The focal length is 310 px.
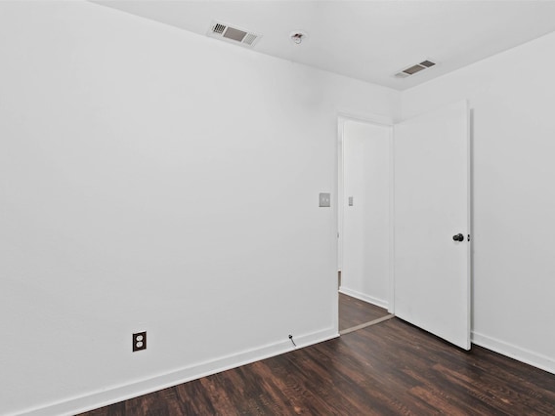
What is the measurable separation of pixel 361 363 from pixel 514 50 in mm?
2780

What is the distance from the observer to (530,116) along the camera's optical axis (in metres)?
2.36

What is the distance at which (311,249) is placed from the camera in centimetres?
276

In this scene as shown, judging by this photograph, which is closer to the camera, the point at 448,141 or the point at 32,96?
the point at 32,96

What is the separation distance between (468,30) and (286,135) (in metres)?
1.53

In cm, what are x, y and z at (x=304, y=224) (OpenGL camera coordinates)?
(24, -14, -273)

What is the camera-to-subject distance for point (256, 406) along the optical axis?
6.25ft

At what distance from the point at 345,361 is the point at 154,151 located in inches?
83.5

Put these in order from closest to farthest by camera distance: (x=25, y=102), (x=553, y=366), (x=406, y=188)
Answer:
(x=25, y=102), (x=553, y=366), (x=406, y=188)

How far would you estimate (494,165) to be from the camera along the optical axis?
2.58 metres

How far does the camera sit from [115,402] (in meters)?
1.98

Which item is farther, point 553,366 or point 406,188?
point 406,188

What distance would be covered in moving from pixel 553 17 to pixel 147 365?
3.60 metres

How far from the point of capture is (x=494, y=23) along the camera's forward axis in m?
2.12

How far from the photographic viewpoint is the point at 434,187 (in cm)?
287

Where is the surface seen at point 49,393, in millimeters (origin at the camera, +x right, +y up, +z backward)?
(-1326, -1078, -1854)

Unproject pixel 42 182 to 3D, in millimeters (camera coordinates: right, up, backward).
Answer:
(-1362, 151, -1851)

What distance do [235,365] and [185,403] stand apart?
0.50 metres

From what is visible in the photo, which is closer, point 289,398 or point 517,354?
point 289,398

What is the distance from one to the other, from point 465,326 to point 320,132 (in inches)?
81.7

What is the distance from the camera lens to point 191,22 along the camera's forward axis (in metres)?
2.14

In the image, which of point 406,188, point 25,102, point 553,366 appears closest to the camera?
point 25,102

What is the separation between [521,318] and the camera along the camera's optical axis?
240cm
